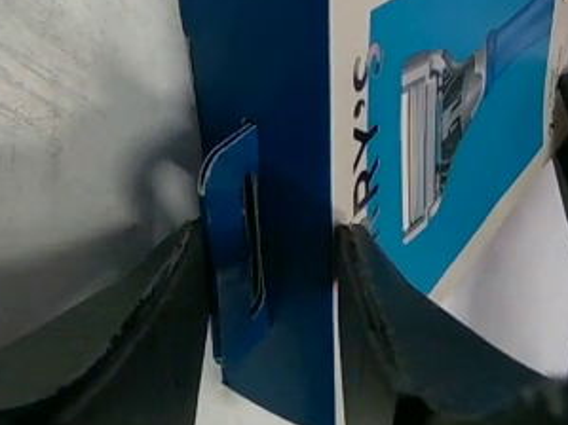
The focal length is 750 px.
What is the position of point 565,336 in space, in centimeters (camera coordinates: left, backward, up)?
(-24.0, -64.3, -10.6)

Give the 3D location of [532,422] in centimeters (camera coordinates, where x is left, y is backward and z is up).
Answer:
(-1.1, -3.4, -0.9)

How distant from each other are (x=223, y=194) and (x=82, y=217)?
0.083 ft

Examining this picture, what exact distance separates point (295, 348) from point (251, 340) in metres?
0.010

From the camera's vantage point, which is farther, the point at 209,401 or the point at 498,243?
the point at 498,243

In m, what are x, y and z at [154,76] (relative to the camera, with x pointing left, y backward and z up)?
(0.024, -0.137, 0.025)

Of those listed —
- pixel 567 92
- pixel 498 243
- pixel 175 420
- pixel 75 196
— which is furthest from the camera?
pixel 498 243

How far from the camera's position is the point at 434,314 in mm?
97

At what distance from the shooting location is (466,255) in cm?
22.7

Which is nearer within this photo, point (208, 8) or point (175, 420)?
point (175, 420)

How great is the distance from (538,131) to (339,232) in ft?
0.489

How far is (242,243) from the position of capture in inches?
5.84

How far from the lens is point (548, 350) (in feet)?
1.919

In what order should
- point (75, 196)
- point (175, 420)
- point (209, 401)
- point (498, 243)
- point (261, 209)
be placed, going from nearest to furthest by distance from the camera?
1. point (175, 420)
2. point (75, 196)
3. point (261, 209)
4. point (209, 401)
5. point (498, 243)

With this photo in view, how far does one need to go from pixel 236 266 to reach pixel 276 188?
17 mm

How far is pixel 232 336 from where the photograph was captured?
155 mm

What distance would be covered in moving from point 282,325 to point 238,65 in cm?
5.9

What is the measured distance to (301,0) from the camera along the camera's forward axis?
12.2cm

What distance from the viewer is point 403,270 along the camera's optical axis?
0.601 ft

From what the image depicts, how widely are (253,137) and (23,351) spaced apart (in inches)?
2.74

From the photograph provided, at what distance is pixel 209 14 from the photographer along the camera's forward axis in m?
0.134

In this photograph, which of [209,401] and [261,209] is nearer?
[261,209]

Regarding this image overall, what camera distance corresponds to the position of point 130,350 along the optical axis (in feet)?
0.284
